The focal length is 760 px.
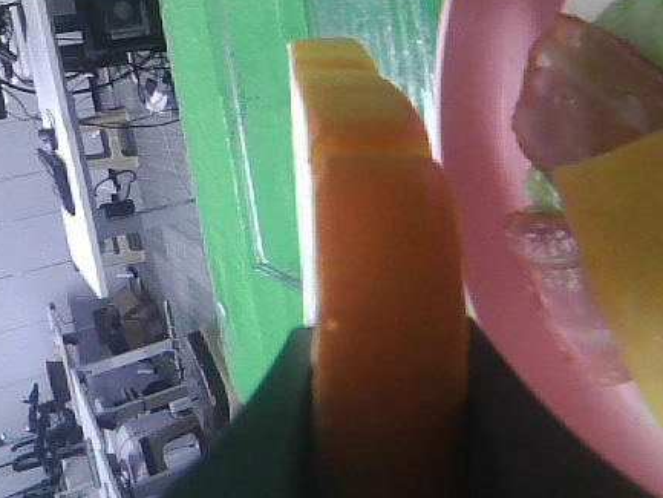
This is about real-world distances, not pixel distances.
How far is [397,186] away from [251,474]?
34mm

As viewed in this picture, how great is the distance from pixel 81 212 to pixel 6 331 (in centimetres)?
249.6

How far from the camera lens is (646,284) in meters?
0.168

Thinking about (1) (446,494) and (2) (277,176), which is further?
(2) (277,176)

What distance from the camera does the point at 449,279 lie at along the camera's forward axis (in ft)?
0.285

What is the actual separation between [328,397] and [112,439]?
10.674 ft

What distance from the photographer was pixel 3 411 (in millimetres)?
3889

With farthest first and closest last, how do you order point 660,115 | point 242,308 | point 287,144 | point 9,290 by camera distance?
point 9,290 > point 242,308 > point 287,144 > point 660,115

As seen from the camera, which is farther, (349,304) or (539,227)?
(539,227)

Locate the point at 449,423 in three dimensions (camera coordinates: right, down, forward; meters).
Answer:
(0.013, 0.019, 0.087)

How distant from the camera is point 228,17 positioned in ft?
1.598

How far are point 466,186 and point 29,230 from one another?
3868 mm

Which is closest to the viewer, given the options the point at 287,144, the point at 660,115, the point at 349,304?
the point at 349,304

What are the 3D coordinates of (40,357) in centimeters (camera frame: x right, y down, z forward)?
(-141.4, 52.1, 390.6)

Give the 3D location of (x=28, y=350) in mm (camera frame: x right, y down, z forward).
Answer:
(-1466, 481, 3887)

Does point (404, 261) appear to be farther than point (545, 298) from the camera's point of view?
No

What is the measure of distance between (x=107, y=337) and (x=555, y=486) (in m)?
3.876

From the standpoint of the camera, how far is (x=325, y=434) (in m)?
0.086

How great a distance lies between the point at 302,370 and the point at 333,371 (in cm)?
1.7

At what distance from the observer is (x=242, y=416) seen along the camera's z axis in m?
0.092

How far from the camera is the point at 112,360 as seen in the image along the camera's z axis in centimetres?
345.2

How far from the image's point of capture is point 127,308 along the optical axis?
12.718 ft

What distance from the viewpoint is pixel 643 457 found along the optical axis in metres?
0.221
